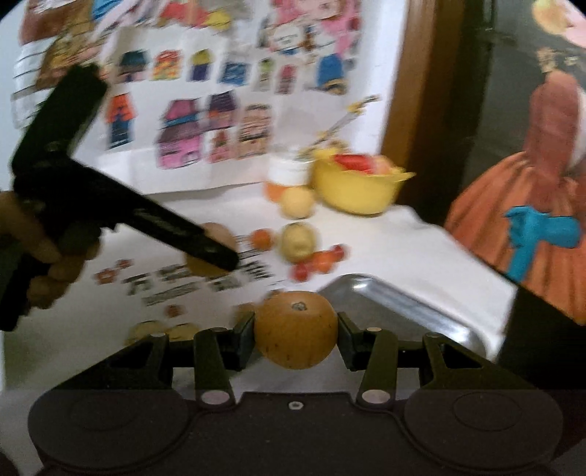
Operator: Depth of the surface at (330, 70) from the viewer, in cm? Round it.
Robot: 49
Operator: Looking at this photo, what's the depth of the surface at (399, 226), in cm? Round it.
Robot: 54
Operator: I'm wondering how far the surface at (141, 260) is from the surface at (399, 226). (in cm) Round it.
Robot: 47
